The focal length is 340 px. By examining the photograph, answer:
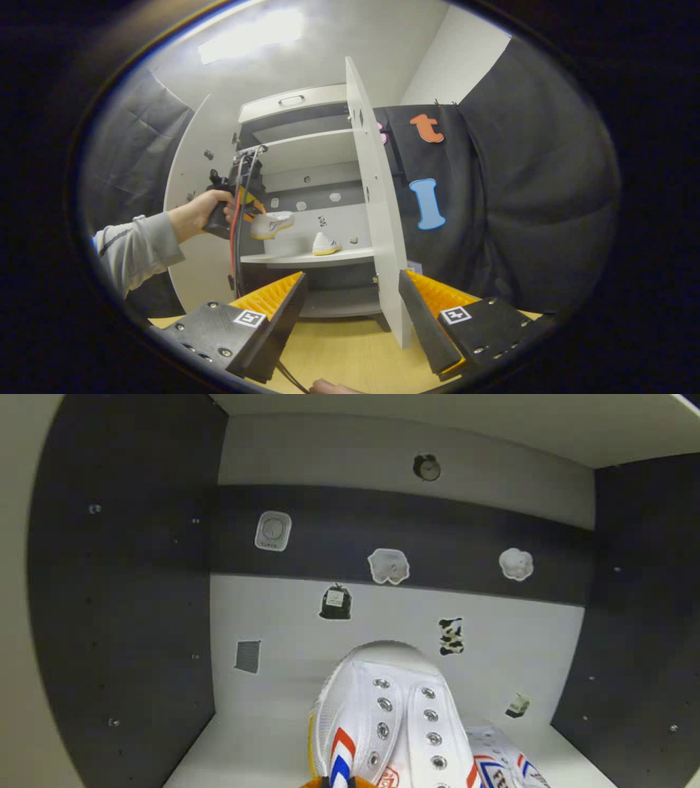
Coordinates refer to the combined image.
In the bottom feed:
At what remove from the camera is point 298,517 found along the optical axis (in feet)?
1.16

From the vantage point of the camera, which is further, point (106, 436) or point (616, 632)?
point (616, 632)

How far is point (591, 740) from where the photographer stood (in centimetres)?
30.6

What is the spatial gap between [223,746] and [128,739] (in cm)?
15.8

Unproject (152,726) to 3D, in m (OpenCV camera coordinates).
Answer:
(-0.170, 0.127, 0.231)

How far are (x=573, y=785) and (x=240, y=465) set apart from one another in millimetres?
561

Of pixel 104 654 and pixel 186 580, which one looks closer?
pixel 104 654

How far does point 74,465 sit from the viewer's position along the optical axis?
12.4 centimetres

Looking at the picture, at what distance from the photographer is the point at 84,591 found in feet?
0.50

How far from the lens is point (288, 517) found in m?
0.35

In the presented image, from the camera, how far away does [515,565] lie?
37.0cm

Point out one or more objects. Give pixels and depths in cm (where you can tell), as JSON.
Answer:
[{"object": "white shoe", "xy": [386, 720]}, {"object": "cabinet", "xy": [133, 562], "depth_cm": 20.6}]

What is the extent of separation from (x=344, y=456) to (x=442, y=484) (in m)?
0.11

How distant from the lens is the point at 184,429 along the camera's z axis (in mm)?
242

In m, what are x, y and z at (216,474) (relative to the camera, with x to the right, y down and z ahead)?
(-0.146, -0.152, 0.339)

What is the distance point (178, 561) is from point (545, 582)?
0.41 meters

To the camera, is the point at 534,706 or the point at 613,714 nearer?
the point at 613,714

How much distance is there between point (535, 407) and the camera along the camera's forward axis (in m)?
0.25
